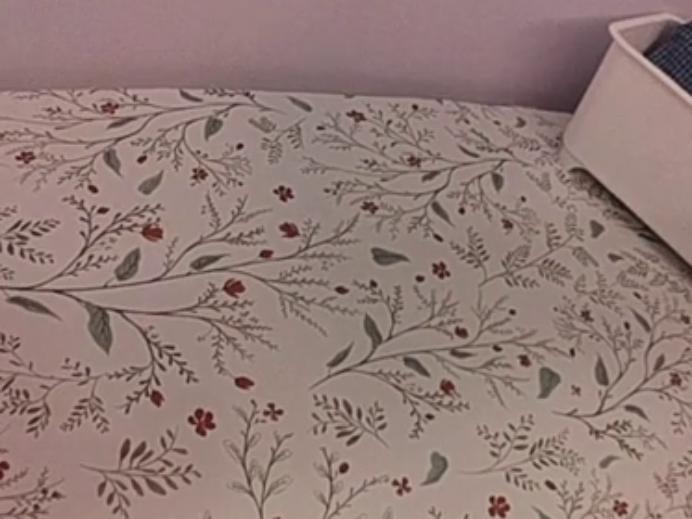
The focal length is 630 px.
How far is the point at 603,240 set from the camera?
61.4cm

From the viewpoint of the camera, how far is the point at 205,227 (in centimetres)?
46.6

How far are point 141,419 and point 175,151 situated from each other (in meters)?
0.237

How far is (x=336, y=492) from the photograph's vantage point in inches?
14.30

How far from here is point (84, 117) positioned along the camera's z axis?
1.637ft

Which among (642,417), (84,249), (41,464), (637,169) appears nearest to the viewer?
(41,464)

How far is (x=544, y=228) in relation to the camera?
593 millimetres

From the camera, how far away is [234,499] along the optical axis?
343 millimetres

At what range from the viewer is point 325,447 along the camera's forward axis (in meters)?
0.381

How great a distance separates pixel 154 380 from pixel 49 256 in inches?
4.70

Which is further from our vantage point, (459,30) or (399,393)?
(459,30)

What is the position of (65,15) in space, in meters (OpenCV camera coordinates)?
(-0.240, -0.202, 0.473)

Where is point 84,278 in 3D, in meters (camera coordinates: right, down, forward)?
(-0.177, 0.013, 0.405)

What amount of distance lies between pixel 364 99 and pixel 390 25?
0.081m

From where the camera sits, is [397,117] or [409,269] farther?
[397,117]

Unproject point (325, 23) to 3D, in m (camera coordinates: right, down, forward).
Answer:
(-0.023, -0.224, 0.574)

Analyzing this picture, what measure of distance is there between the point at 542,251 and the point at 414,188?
0.438 feet

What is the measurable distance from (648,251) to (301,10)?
1.433 feet

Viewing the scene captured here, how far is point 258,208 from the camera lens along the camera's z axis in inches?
19.50

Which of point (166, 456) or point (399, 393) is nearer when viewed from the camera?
point (166, 456)

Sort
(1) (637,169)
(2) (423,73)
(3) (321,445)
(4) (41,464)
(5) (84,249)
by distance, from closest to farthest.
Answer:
(4) (41,464), (3) (321,445), (5) (84,249), (1) (637,169), (2) (423,73)

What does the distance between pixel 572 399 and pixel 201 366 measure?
281 millimetres

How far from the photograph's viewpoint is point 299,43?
585 mm
